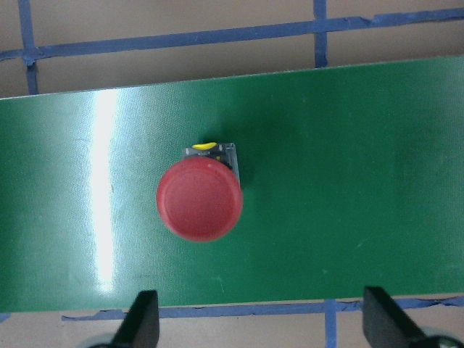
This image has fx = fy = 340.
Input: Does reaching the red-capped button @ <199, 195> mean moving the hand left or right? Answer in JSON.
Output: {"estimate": "left"}
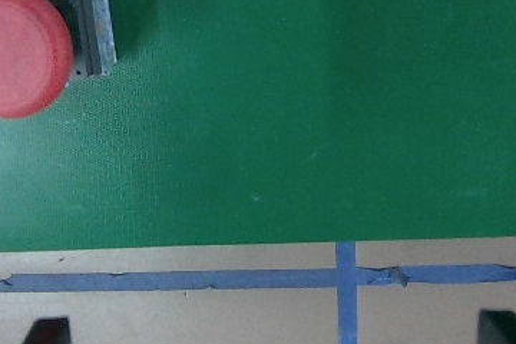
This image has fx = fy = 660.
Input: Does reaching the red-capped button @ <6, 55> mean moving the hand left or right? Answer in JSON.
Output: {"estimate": "left"}
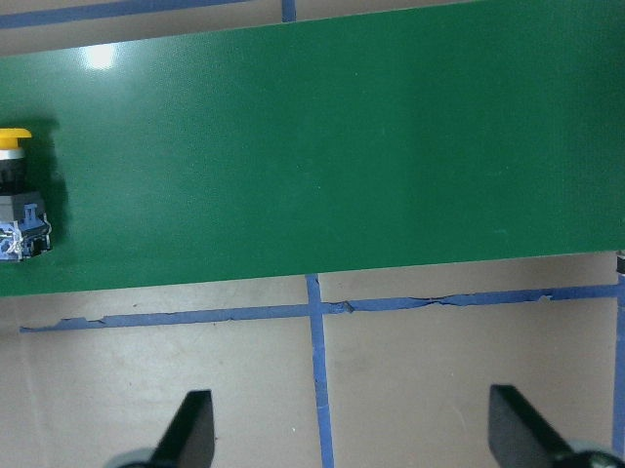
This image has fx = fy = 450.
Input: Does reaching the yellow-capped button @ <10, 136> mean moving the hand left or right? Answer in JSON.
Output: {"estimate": "left"}
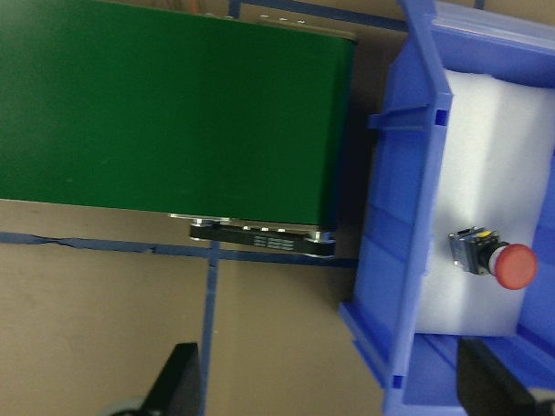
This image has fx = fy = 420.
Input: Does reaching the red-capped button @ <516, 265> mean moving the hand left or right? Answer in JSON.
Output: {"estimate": "right"}
